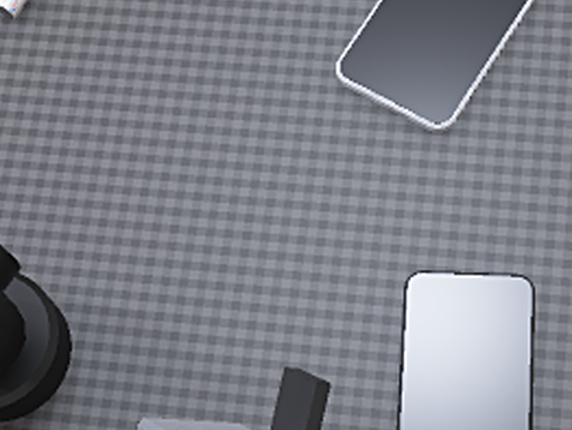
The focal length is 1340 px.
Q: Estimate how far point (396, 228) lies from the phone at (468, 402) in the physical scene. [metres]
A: Roughly 0.109 metres.
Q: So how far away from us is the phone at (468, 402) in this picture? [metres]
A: Roughly 0.695 metres.
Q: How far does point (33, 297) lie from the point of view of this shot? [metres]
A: Roughly 0.715 metres.
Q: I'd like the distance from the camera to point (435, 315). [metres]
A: Roughly 0.715 metres.
